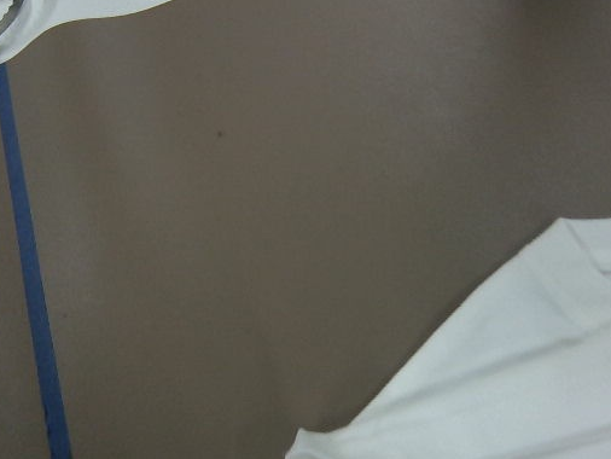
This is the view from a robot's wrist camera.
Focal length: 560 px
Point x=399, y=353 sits 10.3 inches from the camera.
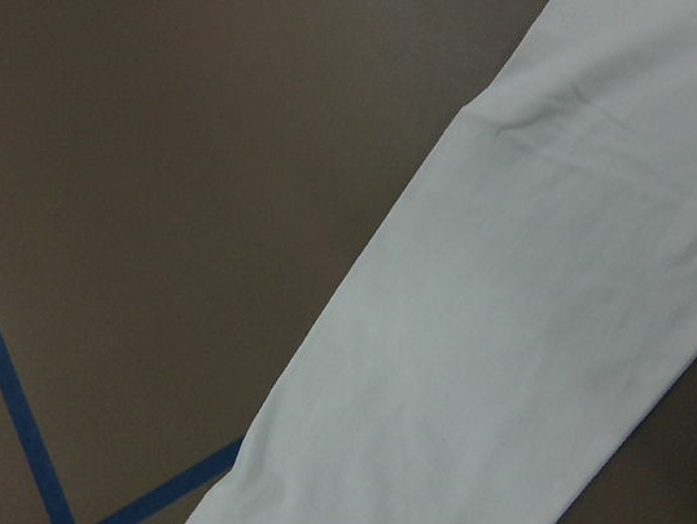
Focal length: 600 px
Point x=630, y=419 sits 11.6 inches from the camera.
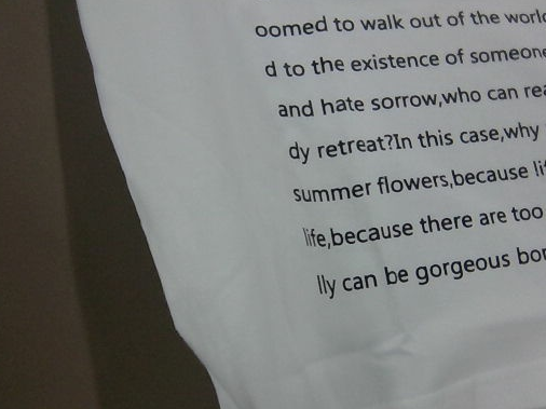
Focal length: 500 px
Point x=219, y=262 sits 8.4 inches from the camera.
